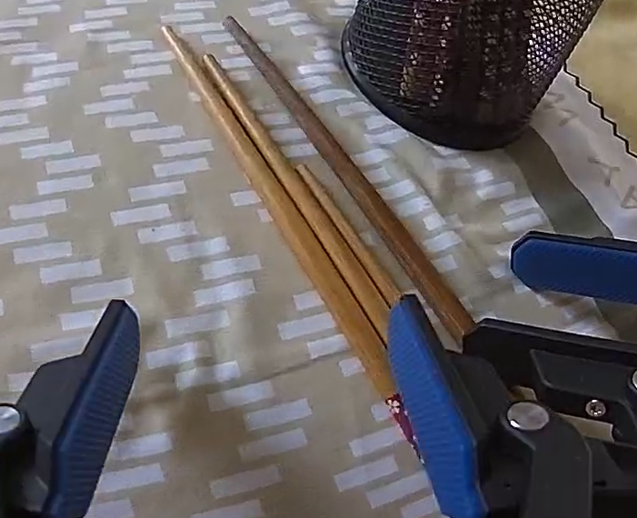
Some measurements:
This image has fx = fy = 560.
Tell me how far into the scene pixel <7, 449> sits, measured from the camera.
It's about 7.0 centimeters away.

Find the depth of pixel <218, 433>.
Close to 12.4 centimeters.

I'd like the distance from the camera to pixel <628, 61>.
Pixel <628, 61> sits about 25.3 centimeters away.

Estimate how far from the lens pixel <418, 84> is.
17.4 centimeters, roughly.

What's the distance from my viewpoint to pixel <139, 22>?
It's about 18.0 centimeters away.

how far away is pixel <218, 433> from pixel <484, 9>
13.3 centimeters or so.

